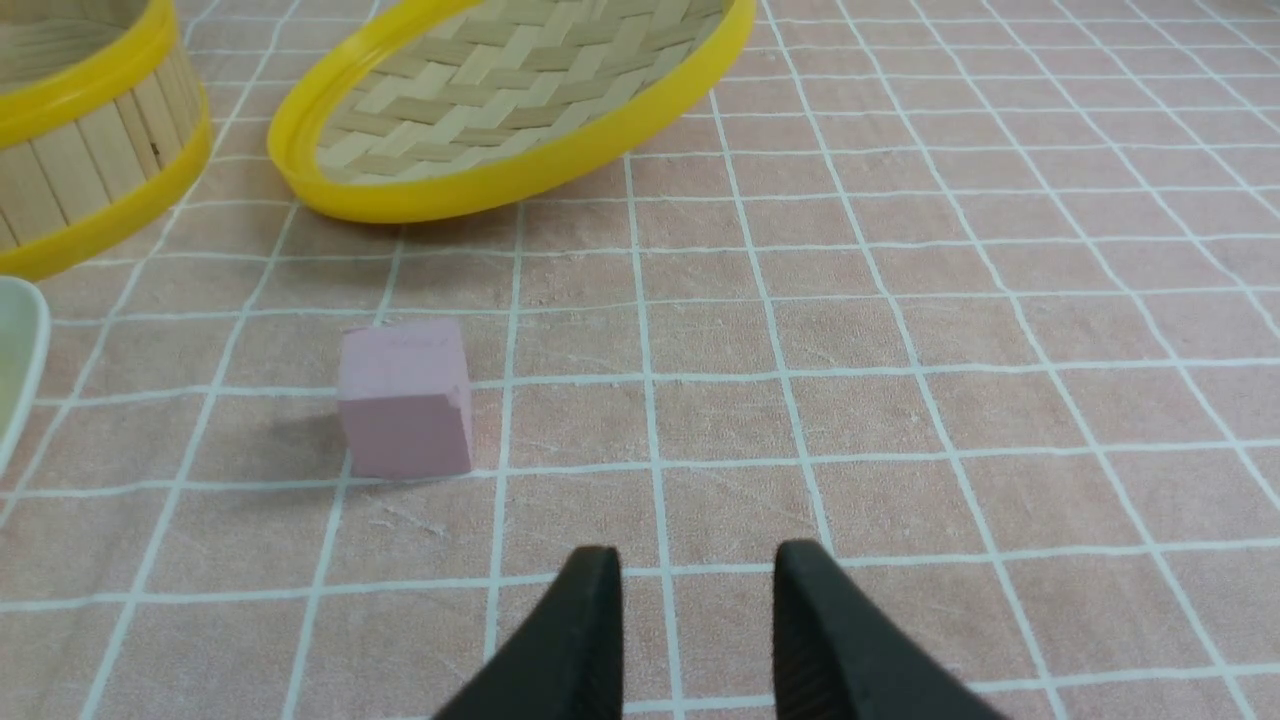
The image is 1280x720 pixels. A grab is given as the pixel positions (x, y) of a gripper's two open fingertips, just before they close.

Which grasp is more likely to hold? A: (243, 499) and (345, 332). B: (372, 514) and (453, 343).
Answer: B

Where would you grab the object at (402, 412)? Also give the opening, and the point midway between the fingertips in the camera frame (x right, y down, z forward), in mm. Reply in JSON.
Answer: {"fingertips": [[321, 426], [508, 412]], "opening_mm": 58, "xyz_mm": [-77, 14, 286]}

